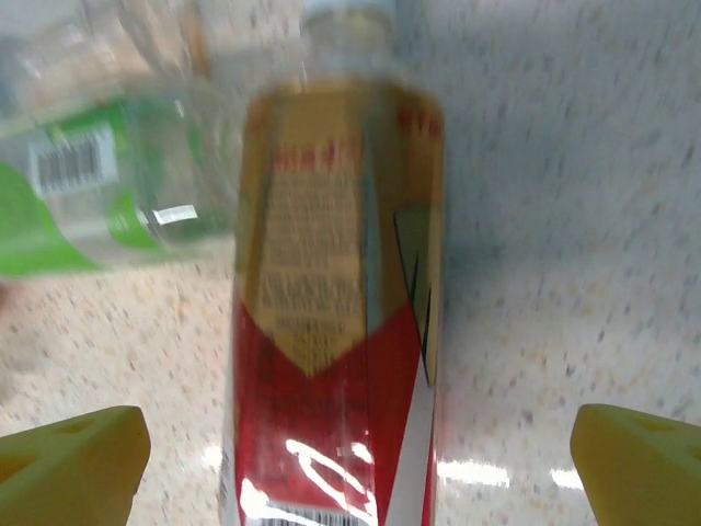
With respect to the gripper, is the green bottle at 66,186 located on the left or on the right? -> Left, no doubt.
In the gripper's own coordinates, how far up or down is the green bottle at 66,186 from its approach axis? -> Move 3 cm up.
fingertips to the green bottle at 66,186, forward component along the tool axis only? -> Approx. 7 cm.
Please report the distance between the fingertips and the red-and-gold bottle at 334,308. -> roughly 3 cm
